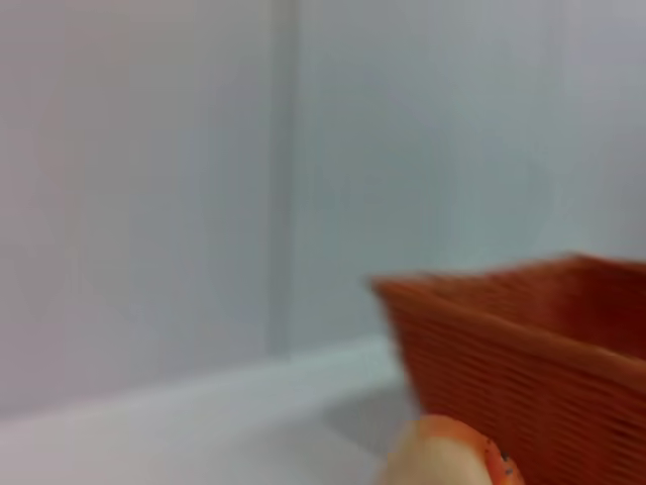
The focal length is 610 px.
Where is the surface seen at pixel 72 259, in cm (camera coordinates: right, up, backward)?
(-17.6, -1.0, -44.8)

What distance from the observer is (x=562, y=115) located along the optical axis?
2.507ft

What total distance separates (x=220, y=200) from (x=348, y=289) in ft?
0.568

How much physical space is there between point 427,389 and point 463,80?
350mm

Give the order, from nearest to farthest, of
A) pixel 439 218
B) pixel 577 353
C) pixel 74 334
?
1. pixel 577 353
2. pixel 74 334
3. pixel 439 218

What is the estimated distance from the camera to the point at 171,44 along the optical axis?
0.456 metres

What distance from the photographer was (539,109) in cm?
73.2

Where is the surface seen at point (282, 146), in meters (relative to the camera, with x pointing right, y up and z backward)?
(-0.030, 0.086, -0.533)

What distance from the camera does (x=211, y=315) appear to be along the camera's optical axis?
53.0 centimetres

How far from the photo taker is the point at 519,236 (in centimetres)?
76.4

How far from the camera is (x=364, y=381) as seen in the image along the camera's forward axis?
1.831 ft

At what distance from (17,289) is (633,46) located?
796mm

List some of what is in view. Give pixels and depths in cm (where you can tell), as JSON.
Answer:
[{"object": "orange basket", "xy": [524, 365], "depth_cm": 36.2}, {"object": "egg yolk pastry", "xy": [443, 458]}]

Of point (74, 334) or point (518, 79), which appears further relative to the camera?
point (518, 79)

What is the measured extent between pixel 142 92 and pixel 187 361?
0.223 metres

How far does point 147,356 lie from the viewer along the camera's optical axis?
0.500 m

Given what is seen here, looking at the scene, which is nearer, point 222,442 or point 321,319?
point 222,442

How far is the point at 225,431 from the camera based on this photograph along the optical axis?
1.490ft
